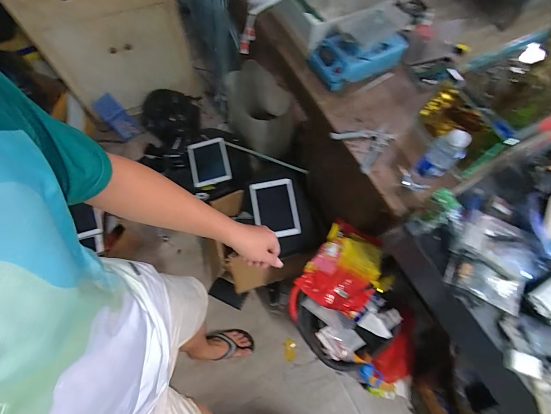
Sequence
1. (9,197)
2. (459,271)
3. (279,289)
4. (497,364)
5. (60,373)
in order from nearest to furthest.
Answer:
(9,197)
(60,373)
(459,271)
(497,364)
(279,289)

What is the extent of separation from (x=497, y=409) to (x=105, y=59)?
2015 millimetres

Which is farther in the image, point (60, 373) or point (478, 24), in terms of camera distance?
point (478, 24)

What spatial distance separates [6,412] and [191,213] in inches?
13.45

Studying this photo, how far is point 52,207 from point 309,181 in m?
1.053

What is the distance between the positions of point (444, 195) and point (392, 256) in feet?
1.232

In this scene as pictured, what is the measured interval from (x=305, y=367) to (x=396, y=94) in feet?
3.524

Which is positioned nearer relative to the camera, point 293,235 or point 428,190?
point 428,190

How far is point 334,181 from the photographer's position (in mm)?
1206

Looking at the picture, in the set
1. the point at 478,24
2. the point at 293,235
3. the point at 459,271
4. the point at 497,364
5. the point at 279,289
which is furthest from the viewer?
the point at 478,24

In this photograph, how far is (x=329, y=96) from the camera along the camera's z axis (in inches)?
36.15

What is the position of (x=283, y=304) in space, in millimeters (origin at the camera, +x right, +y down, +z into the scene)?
(34, 432, 1388)

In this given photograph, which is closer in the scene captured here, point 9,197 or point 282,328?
point 9,197

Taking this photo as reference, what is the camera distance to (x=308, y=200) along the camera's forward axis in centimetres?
125.2

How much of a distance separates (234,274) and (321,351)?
448 mm

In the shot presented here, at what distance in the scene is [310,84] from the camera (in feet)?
3.058

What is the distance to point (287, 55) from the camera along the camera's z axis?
95.9 cm

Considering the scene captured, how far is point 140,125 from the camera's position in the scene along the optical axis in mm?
1654

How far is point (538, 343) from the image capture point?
64.4 centimetres

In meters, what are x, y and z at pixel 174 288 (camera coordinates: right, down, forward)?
(-0.224, 0.180, 0.690)

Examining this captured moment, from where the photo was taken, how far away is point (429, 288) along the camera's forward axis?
98.9 cm

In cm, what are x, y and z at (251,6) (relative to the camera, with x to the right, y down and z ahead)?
(-6.6, -55.1, 85.4)

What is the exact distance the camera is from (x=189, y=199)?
0.530 m
